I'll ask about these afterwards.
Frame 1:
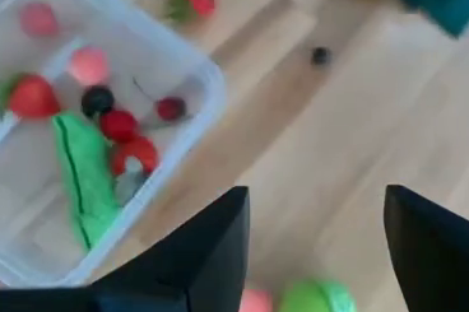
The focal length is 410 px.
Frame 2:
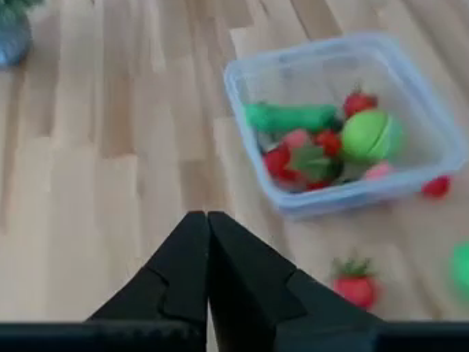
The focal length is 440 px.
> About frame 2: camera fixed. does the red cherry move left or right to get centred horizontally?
left
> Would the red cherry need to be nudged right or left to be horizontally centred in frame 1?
right
